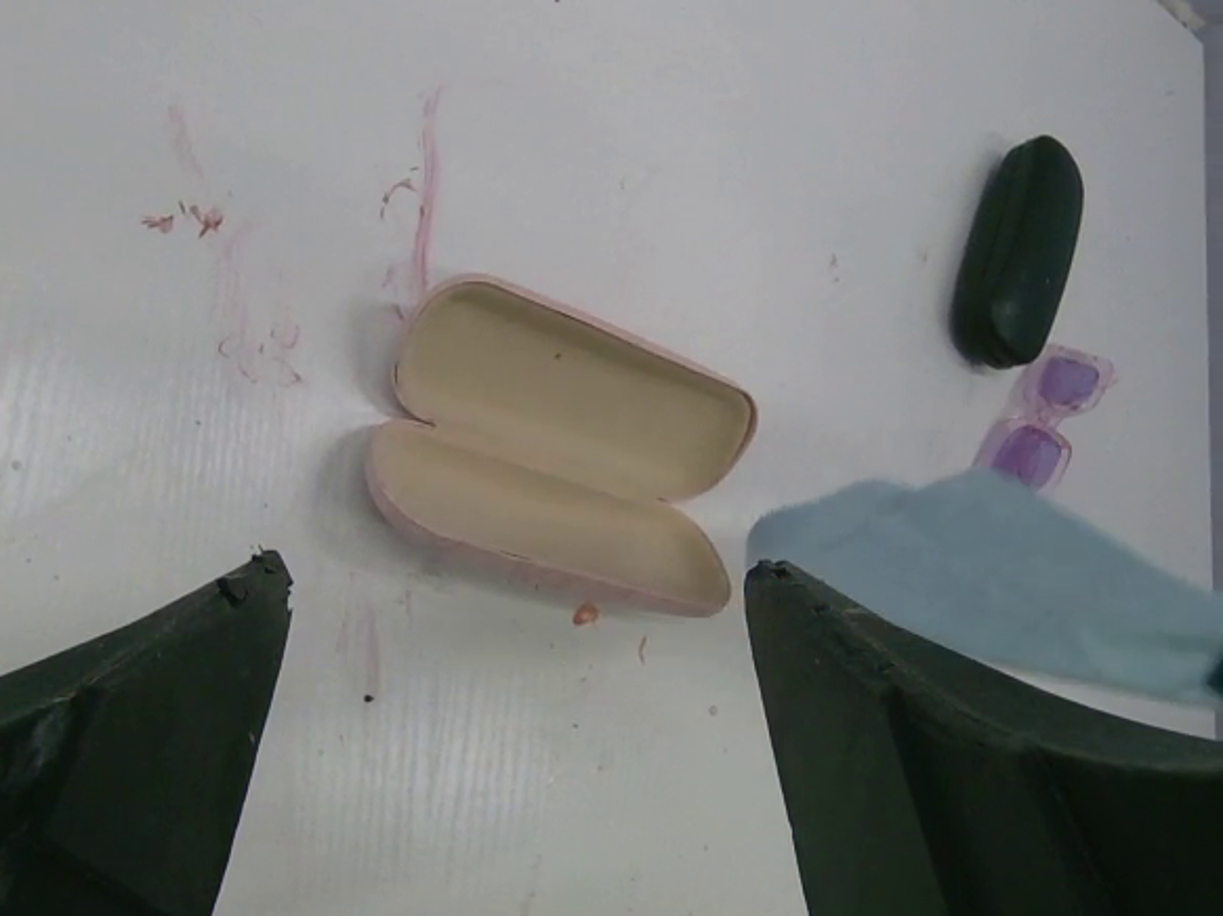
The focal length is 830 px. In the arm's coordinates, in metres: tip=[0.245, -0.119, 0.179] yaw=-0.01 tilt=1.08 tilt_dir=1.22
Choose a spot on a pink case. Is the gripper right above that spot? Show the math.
Pink case: at (539, 461)
Going straight down, the gripper lands at: (288, 574)
Error right in the image ≈ 0.099 m
Error up in the image ≈ 0.046 m
Image right, in the arm's axes = (cos(yaw), sin(yaw)) = (cos(-0.01), sin(-0.01)) = (1.000, -0.010)
Image up, in the arm's axes = (-sin(yaw), cos(yaw)) = (0.010, 1.000)
Move = error right * image right + error up * image up = 0.099 * (1.000, -0.010) + 0.046 * (0.010, 1.000) = (0.099, 0.045) m
Target = tip + move = (0.245, -0.119) + (0.099, 0.045) = (0.344, -0.074) m
Length of the move = sqrt(0.099^2 + 0.045^2) = 0.109 m
Lined up (within 0.02 m)? 0.109 >= 0.02, so no
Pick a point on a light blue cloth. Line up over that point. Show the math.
Light blue cloth: at (917, 549)
Going straight down, the gripper lands at: (288, 574)
Error right in the image ≈ 0.356 m
Error up in the image ≈ 0.012 m
Image right, in the arm's axes = (cos(yaw), sin(yaw)) = (cos(-0.01), sin(-0.01)) = (1.000, -0.010)
Image up, in the arm's axes = (-sin(yaw), cos(yaw)) = (0.010, 1.000)
Move = error right * image right + error up * image up = 0.356 * (1.000, -0.010) + 0.012 * (0.010, 1.000) = (0.356, 0.008) m
Target = tip + move = (0.245, -0.119) + (0.356, 0.008) = (0.601, -0.111) m
Length of the move = sqrt(0.356^2 + 0.008^2) = 0.356 m
Lined up before moving (within 0.02 m)? 0.356 >= 0.02, so no
